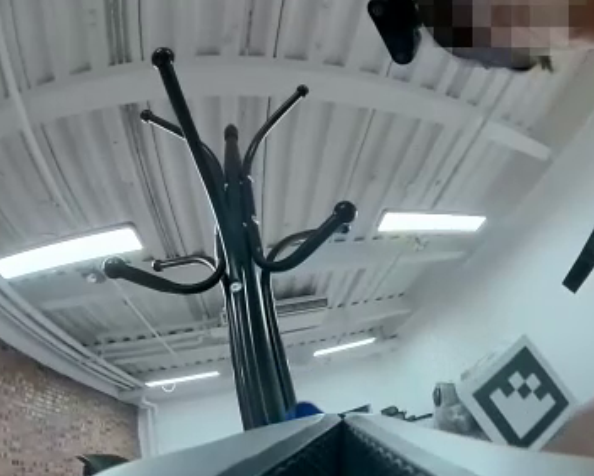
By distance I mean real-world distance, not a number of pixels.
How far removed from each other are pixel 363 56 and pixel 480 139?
58.53 inches

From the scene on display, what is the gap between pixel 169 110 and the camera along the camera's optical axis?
1544 mm

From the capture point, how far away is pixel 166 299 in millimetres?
2884

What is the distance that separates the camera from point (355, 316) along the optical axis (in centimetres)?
413.3

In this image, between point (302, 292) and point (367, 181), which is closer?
point (367, 181)

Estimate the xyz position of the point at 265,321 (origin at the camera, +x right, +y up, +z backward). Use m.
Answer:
(-0.031, -0.079, -0.236)

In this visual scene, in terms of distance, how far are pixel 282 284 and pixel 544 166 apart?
3.42m

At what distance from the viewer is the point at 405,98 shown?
1.52m

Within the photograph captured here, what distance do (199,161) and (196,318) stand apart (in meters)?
3.52

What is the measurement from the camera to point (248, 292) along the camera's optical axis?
242 mm

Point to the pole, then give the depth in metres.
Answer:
(245, 294), 0.240 metres

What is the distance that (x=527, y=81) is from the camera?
1.67 meters

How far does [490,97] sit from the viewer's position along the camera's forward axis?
5.890ft

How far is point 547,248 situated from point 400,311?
8.970 feet

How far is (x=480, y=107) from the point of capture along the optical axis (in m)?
1.86

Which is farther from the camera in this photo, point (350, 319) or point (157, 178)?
point (350, 319)

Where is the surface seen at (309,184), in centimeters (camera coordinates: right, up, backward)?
(10.4, 46.3, -222.9)

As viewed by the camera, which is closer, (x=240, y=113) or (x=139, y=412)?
(x=240, y=113)
